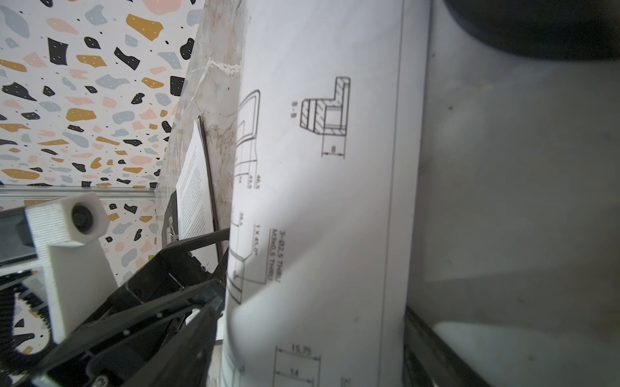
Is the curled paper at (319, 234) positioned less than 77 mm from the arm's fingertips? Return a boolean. true
